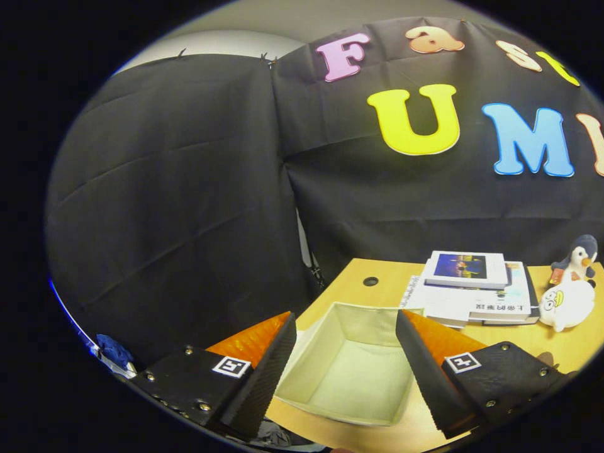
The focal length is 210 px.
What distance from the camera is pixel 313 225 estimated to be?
3.497 feet

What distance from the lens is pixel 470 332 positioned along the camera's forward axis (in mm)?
310

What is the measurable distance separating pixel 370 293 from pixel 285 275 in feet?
1.62

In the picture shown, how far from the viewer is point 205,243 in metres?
0.71

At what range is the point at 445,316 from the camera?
13.27 inches

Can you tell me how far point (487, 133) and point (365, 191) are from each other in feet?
1.88

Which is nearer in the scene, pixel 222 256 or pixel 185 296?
pixel 185 296

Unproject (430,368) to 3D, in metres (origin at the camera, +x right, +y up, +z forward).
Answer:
(0.052, -0.073, 0.056)

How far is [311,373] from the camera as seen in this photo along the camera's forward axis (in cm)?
30.1

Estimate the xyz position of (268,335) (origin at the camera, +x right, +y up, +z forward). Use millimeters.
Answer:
(-24, -73, 106)

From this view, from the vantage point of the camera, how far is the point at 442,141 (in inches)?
21.46

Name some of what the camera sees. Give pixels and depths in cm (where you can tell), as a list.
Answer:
- wooden table (390,283): 64.1 cm
- pale fabric storage box (322,352): 34.0 cm
- penguin (579,255)

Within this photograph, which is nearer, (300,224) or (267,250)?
(267,250)

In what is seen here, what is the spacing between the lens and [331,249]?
1052mm

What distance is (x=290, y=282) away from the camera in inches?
40.57

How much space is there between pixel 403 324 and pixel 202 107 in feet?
2.97

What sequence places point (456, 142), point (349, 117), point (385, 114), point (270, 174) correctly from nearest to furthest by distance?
point (456, 142)
point (385, 114)
point (349, 117)
point (270, 174)

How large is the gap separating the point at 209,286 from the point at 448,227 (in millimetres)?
962
